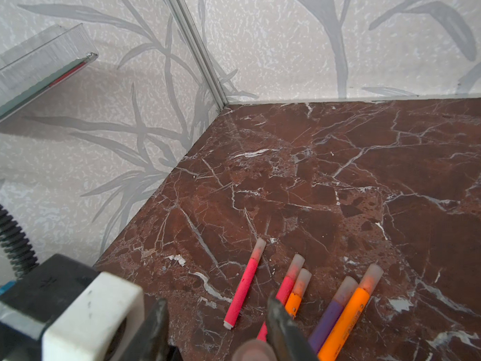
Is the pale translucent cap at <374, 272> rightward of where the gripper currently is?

yes

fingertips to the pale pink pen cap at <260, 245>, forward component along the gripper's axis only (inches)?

9.1 inches

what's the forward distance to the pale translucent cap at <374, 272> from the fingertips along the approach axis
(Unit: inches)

5.6 inches

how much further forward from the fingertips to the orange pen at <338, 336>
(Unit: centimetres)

9.6 centimetres

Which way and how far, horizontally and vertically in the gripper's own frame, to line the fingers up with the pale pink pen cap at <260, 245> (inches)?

3.2 inches right, then 7.1 inches down

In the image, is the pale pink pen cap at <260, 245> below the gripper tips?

no

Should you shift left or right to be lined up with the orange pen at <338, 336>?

right

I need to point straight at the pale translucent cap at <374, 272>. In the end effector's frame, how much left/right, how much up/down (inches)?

8.0 inches right, then 5.6 inches down

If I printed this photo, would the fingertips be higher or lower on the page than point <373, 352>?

higher

